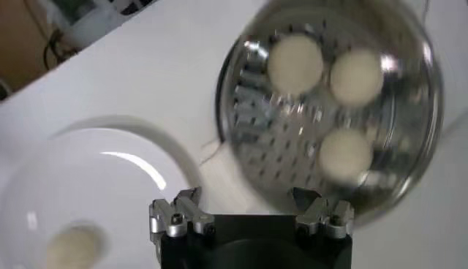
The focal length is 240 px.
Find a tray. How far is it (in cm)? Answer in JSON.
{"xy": [279, 140], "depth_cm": 34.0}
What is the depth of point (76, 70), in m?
0.412
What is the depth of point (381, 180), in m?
0.315
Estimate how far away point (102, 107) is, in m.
0.425
